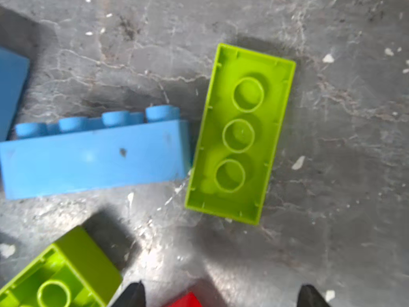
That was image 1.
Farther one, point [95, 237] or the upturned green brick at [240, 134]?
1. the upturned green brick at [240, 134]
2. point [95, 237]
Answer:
2
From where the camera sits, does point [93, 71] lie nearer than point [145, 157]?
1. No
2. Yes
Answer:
1
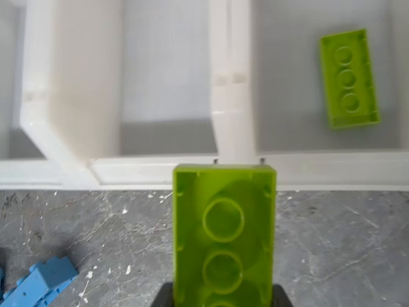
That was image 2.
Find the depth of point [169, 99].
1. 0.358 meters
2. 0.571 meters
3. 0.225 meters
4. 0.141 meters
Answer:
3
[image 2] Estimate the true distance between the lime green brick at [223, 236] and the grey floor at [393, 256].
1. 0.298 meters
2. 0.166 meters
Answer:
2
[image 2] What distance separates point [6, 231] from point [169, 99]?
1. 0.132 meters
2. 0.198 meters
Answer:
2
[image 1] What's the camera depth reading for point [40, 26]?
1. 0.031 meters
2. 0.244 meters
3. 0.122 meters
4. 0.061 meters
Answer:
3
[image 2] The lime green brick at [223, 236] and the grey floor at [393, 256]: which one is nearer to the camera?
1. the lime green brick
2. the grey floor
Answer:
1
